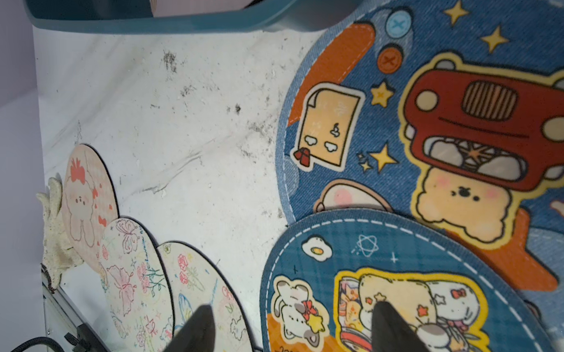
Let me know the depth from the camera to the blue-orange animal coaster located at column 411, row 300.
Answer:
161 mm
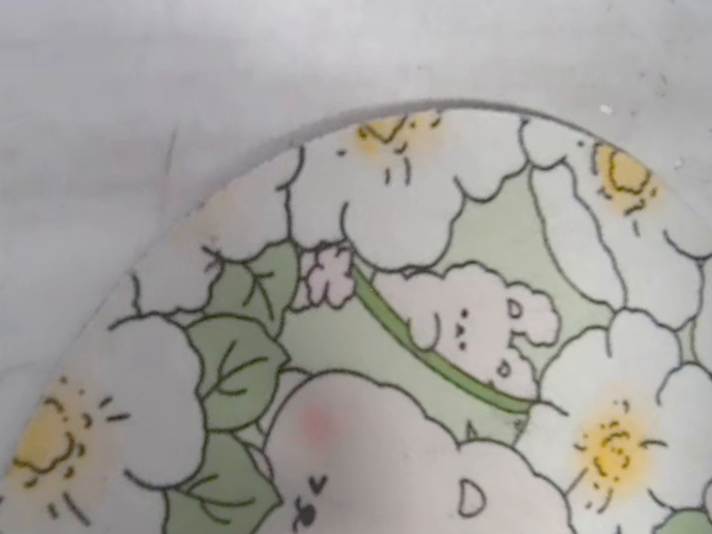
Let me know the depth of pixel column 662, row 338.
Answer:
149 mm
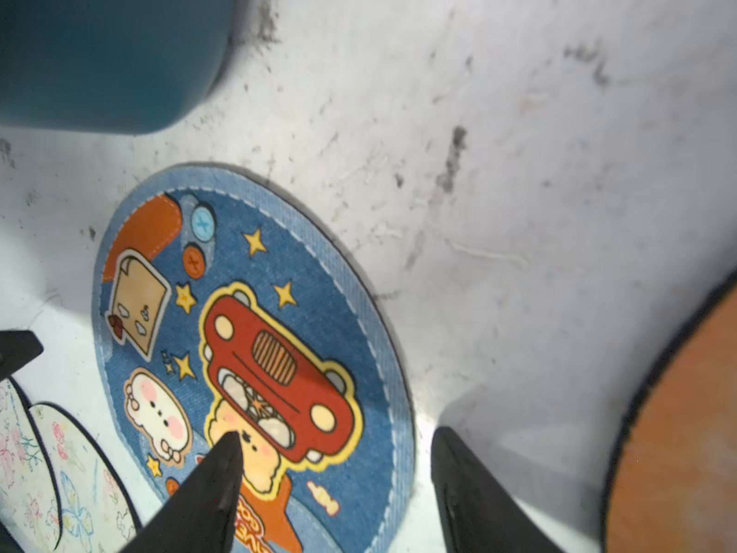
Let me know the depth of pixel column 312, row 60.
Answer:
93 mm
